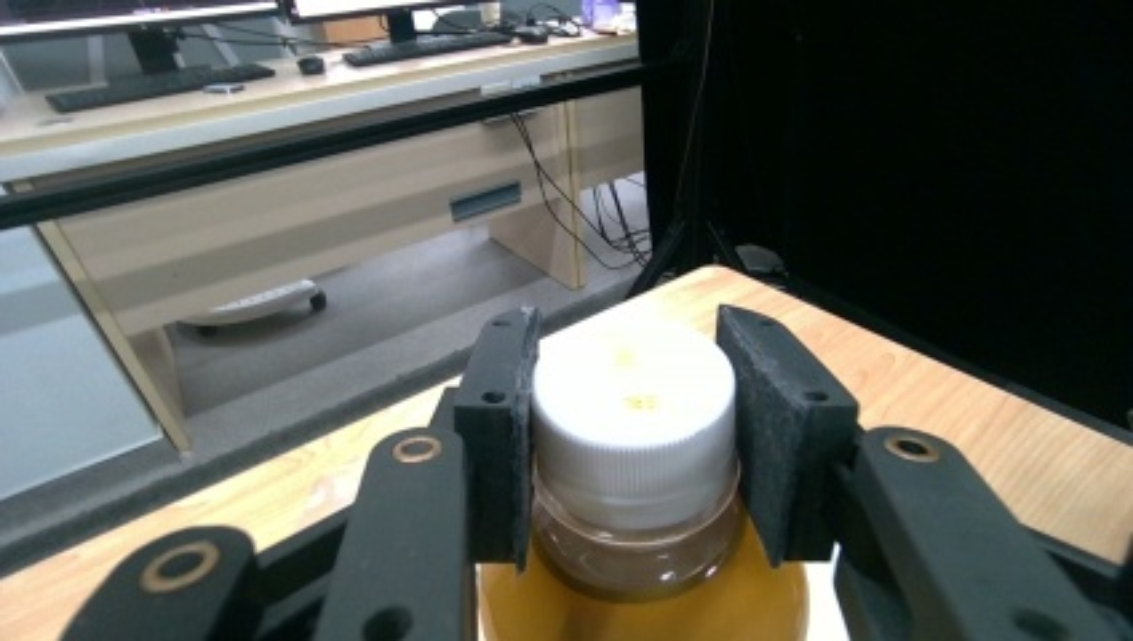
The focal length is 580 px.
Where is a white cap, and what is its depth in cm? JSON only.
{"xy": [634, 383], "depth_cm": 8.8}
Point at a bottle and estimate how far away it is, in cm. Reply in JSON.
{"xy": [648, 570], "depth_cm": 8.1}
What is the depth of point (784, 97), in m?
1.459
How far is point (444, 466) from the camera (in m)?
0.066
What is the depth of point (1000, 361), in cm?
126.3
